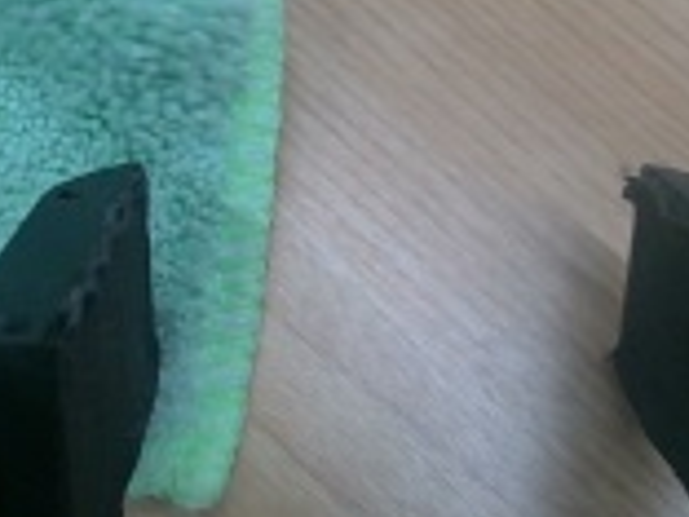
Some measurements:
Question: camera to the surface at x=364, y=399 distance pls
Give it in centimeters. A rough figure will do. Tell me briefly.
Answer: The surface at x=364, y=399 sits 11 centimeters from the camera.

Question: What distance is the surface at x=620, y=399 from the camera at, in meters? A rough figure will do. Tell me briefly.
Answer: From the lens, the surface at x=620, y=399 is about 0.11 meters away.

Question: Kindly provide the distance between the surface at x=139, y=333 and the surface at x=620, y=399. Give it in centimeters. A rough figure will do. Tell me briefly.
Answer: The distance of the surface at x=139, y=333 from the surface at x=620, y=399 is about 5 centimeters.

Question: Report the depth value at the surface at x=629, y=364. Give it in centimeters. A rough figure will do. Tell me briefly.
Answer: In this image, the depth of the surface at x=629, y=364 is roughly 11 centimeters.

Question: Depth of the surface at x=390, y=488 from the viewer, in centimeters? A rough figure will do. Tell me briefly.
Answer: The depth of the surface at x=390, y=488 is 10 centimeters.

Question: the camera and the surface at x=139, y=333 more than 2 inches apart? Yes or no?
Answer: yes

